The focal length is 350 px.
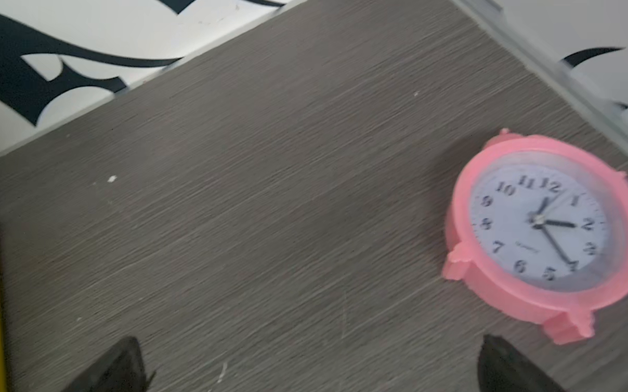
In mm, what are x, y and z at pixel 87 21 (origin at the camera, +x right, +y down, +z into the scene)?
(-244, -176, 363)

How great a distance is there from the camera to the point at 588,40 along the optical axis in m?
0.31

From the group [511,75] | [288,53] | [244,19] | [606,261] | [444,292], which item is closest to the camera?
[606,261]

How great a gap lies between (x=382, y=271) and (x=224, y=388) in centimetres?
13.3

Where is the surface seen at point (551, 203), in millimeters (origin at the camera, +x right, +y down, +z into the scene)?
(148, 3, 216)

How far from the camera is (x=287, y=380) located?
0.818 ft

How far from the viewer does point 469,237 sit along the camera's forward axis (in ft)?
0.71

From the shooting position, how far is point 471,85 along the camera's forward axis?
307 millimetres

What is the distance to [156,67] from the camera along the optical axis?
0.43 metres

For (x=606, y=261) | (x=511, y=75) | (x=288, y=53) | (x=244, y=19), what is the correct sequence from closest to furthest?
(x=606, y=261) → (x=511, y=75) → (x=288, y=53) → (x=244, y=19)

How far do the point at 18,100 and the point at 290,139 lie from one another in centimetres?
32.7

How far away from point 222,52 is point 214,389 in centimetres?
32.4

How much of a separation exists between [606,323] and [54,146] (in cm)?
52.3

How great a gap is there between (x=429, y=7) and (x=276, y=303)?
323 mm

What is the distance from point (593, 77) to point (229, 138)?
0.36 m

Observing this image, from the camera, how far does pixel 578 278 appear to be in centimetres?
20.2

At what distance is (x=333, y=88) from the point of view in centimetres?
34.4

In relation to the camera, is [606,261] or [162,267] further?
[162,267]

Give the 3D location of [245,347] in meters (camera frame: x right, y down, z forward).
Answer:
(-0.049, 0.099, 0.264)

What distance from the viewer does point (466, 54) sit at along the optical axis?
324mm

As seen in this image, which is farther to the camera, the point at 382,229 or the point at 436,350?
the point at 382,229

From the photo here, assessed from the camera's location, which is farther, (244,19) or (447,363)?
(244,19)

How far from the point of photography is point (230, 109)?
14.40 inches
